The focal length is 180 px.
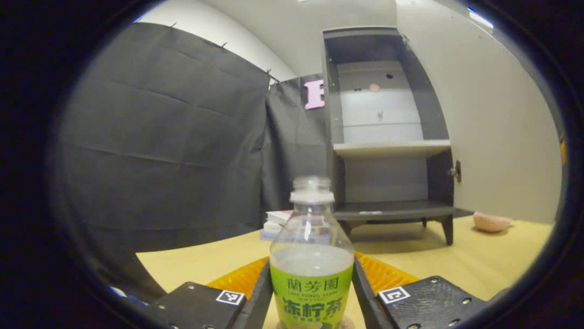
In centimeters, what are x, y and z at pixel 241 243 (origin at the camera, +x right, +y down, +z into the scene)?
(-19.0, 32.7, 54.7)

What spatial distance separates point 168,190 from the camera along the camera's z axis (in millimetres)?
741

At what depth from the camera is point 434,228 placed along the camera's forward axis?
48.9 cm

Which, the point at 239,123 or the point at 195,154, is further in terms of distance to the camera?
the point at 239,123

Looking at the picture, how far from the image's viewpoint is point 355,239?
22.04 inches

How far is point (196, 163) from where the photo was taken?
2.985 feet

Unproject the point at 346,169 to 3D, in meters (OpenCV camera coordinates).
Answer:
(0.241, 0.027, 0.737)

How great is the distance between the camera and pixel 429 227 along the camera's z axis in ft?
1.705

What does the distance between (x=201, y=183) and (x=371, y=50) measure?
128.4 cm

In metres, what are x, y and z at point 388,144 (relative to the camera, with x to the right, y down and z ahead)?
(0.264, -0.065, 0.415)

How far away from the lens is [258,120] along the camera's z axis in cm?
138.0

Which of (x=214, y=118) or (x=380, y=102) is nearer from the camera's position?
(x=380, y=102)

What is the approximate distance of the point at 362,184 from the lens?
2.304 feet

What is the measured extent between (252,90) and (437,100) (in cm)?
138.3

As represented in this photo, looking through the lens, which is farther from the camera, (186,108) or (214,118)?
(214,118)

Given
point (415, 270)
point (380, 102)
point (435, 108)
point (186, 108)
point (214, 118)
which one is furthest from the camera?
point (214, 118)

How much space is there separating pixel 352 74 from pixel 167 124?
3.561ft

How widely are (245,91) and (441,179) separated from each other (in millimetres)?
1473

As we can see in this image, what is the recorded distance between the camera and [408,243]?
42.6 centimetres

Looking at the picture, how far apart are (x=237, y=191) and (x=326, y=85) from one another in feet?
3.030

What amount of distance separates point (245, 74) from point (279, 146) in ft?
2.706

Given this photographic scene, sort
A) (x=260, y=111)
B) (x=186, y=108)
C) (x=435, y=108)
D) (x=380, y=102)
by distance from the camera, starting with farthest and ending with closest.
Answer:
(x=260, y=111) → (x=186, y=108) → (x=380, y=102) → (x=435, y=108)

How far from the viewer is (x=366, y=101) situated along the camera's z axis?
750 mm
